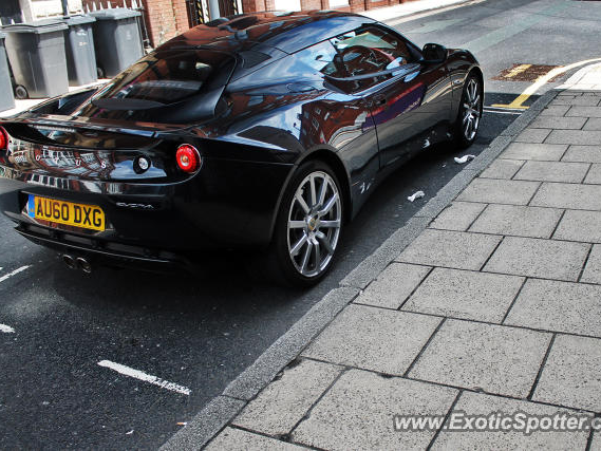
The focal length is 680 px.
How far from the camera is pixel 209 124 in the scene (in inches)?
140

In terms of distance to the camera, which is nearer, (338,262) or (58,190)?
(58,190)

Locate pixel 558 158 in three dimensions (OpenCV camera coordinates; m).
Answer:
(2.26, -0.58, 5.94)

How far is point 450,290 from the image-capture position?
3808mm

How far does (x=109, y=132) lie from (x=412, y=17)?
18484mm

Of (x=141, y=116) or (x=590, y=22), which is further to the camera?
(x=590, y=22)

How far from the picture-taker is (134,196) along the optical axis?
3.43 meters

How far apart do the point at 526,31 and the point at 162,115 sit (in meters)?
13.5

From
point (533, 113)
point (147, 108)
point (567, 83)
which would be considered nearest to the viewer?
point (147, 108)

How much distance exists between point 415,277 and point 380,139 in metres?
1.19

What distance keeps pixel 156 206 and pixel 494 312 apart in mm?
1817

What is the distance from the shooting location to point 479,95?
671 cm

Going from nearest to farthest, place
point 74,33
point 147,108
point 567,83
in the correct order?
point 147,108
point 567,83
point 74,33

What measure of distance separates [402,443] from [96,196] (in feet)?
6.43

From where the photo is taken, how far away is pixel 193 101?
12.3ft

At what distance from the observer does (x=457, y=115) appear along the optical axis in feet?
20.5

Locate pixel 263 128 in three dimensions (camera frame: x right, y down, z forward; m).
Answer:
(-0.20, -0.53, 3.74)

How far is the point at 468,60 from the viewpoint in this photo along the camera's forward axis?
252 inches

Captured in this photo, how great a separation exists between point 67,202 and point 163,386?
3.71ft

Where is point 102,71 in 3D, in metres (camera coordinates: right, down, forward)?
(-3.88, -3.03, 13.42)

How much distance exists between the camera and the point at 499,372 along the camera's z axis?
3.01m

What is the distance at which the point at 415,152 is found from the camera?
5.43 meters

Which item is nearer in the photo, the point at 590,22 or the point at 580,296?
the point at 580,296
